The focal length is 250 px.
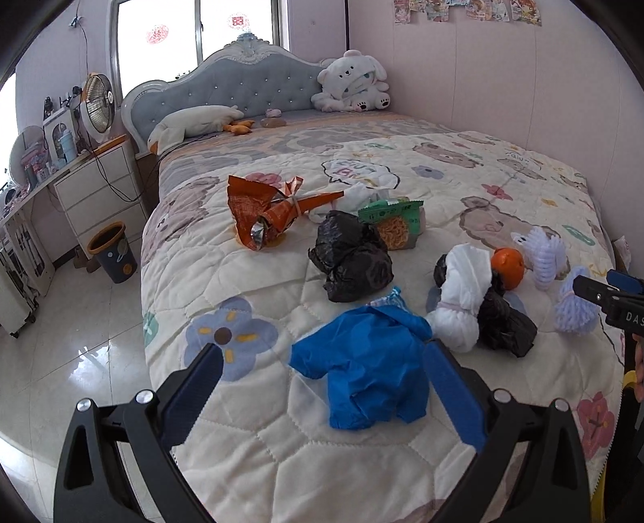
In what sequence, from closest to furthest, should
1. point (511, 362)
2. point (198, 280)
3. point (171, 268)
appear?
point (511, 362)
point (198, 280)
point (171, 268)

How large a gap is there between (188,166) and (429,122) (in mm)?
1651

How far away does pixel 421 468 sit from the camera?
10.2cm

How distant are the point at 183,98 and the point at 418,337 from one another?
1.993 metres

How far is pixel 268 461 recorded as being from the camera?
113 millimetres

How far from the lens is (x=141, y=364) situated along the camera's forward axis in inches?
29.01

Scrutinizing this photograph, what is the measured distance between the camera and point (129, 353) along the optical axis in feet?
2.518

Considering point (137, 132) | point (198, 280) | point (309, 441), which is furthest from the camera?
point (137, 132)

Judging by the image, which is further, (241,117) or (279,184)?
(241,117)

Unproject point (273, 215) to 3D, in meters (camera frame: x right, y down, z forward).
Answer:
(-0.051, -0.049, 0.260)

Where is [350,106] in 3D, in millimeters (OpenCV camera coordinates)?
(235, -1305, 1793)

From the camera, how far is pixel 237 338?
183 mm

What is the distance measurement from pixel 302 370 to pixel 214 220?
0.262 m

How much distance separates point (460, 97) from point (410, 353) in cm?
195.2

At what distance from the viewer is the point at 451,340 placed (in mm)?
158

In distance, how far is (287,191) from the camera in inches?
12.30

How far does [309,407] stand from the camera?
0.460 ft

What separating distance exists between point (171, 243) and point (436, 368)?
0.352m

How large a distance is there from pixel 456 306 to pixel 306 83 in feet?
7.377

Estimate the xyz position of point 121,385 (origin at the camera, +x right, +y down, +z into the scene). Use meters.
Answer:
(-0.798, 0.474, 0.651)

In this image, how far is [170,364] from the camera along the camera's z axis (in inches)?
6.97

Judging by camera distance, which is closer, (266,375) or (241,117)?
(266,375)
